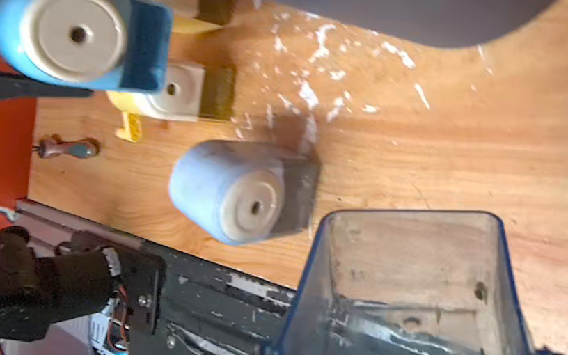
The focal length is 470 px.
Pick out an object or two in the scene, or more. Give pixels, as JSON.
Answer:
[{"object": "clear tray", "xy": [402, 345]}]

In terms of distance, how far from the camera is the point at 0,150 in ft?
2.704

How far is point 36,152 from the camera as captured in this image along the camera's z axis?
752mm

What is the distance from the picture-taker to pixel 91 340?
25.72 inches

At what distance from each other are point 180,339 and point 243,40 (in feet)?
0.913

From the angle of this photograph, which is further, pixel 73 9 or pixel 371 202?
pixel 371 202

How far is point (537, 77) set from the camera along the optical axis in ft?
0.807

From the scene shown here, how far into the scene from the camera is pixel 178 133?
0.527 meters

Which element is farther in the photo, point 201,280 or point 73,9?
point 201,280

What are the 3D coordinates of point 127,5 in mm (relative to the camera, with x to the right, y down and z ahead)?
(-92, -100, 312)

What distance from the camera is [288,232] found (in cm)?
37.7

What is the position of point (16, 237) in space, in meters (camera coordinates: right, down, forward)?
(-0.260, 0.052, 0.574)

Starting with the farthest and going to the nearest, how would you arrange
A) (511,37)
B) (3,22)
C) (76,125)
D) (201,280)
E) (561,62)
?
(76,125)
(201,280)
(3,22)
(511,37)
(561,62)

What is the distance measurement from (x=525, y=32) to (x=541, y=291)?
5.65 inches

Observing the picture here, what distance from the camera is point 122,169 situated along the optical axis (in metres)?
0.615

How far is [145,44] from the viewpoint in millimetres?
329

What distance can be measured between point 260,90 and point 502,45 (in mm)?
229

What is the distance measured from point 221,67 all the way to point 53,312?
0.294m
